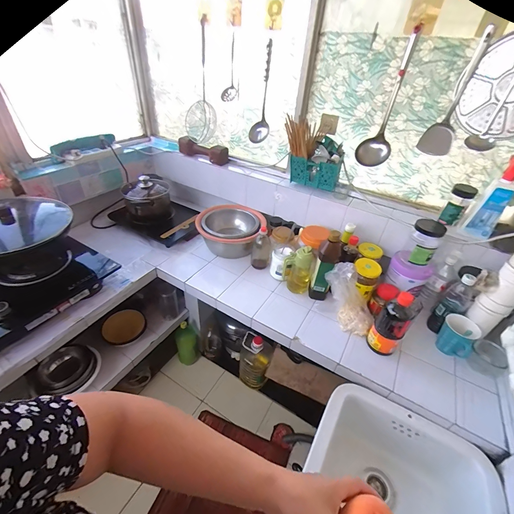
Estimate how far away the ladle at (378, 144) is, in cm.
81.5
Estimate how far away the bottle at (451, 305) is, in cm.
83.6
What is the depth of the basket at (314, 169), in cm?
99.8
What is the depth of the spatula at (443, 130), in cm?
75.4
